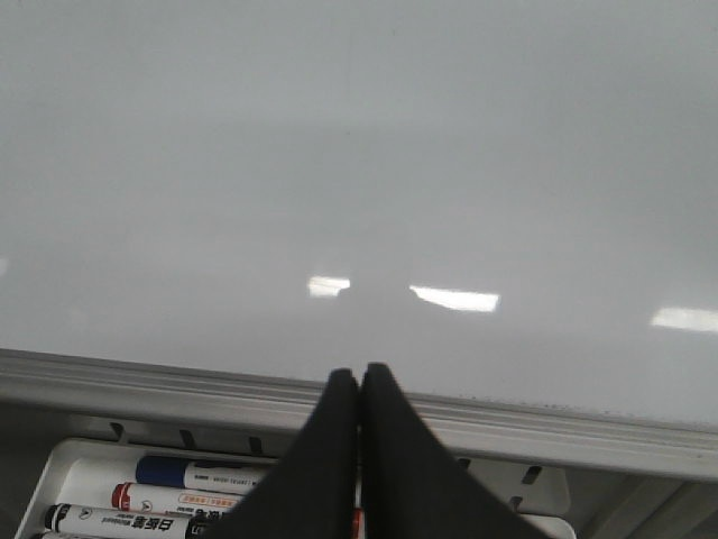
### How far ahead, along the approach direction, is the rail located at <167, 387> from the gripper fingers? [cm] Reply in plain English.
The approach depth from the fingertips to the rail located at <167, 387> is about 7.4 centimetres.

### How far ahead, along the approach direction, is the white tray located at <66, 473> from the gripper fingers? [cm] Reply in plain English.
The approach depth from the fingertips to the white tray located at <66, 473> is about 17.0 centimetres.

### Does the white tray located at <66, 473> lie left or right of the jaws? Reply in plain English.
Compared with the jaws, the white tray located at <66, 473> is off to the left.

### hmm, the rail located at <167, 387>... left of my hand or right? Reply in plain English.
The side of the gripper that the rail located at <167, 387> is on is the left.

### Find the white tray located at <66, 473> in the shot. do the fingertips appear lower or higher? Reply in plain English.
In the shot, the fingertips appear higher than the white tray located at <66, 473>.

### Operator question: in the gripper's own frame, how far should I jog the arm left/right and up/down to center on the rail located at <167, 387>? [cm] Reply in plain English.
Aligning the claw with the rail located at <167, 387> in the gripper's own frame takes 7.1 centimetres to the left and 4.4 centimetres down.

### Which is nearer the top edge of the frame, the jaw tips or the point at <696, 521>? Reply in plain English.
The jaw tips are closer to the top edge than the point at <696, 521>.

